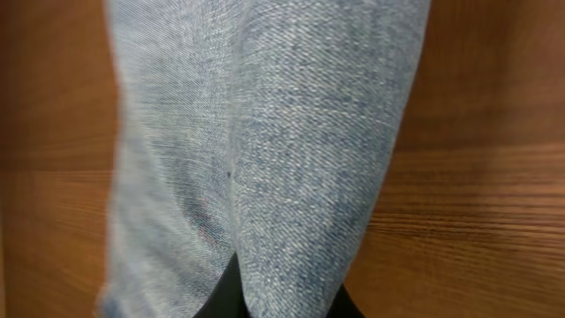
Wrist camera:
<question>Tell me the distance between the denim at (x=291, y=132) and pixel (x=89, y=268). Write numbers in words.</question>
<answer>Twenty-nine centimetres</answer>
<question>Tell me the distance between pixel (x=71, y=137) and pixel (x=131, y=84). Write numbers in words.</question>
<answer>Twelve centimetres</answer>
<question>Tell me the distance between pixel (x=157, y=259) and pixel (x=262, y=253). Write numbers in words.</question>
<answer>Seventeen centimetres</answer>
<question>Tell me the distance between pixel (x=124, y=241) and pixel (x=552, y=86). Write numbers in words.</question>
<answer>Twenty-seven centimetres</answer>
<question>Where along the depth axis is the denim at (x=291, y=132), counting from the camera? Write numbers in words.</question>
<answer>Seven centimetres</answer>
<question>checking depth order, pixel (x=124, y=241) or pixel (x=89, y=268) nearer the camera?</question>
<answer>Pixel (x=124, y=241)</answer>
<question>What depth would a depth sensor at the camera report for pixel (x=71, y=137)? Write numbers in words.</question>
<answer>Twenty-seven centimetres</answer>
